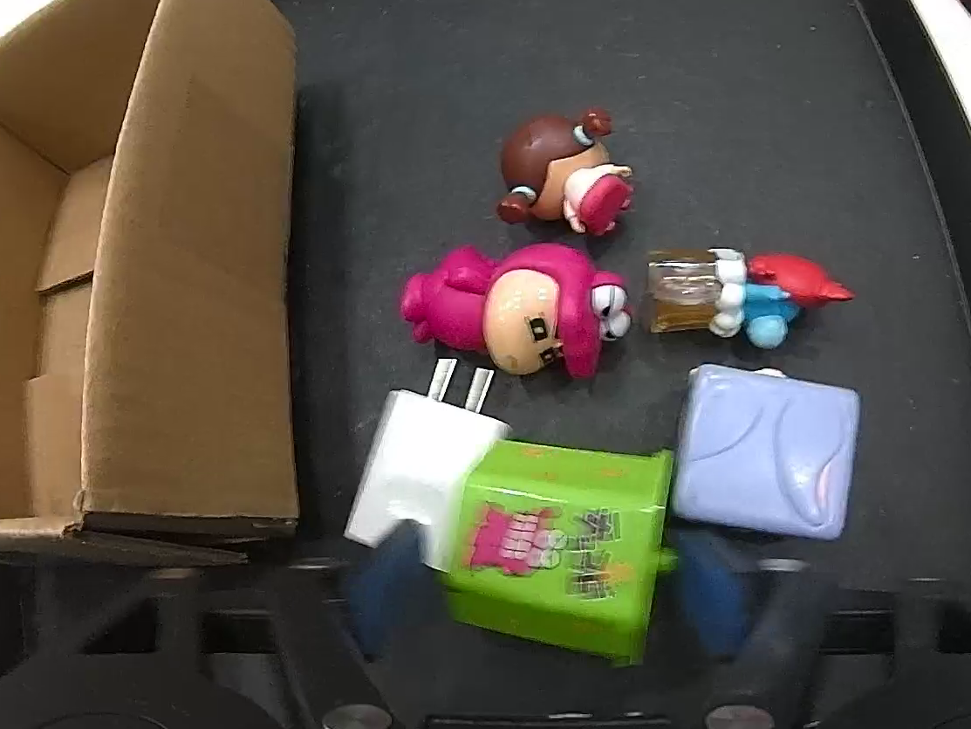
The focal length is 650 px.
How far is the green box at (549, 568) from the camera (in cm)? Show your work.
Physical size ≈ 4.6 cm
Endpoints: (531, 639), (580, 449)
Size in pixels = √((580 - 531)² + (639 - 449)²) = 196 px
Distance from the camera = focal length × physical size / size in pixels = 650 × 4.6 / 196 = 15.3 cm
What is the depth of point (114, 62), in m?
0.196
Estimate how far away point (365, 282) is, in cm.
21.4
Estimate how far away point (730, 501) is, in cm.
14.4
